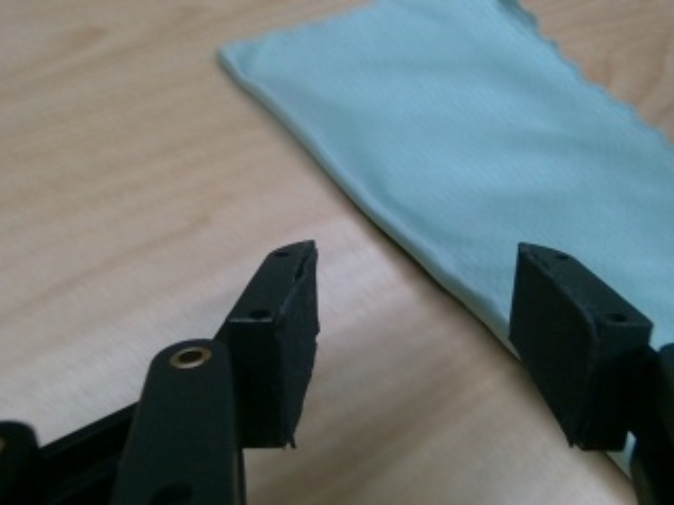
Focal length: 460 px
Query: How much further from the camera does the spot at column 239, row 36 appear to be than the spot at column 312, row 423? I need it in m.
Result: 0.070 metres
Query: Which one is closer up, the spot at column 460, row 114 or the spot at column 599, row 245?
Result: The spot at column 599, row 245
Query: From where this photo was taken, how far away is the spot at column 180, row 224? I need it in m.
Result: 0.135 metres
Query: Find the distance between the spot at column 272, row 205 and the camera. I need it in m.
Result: 0.141 metres
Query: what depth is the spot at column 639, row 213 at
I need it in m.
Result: 0.151 metres
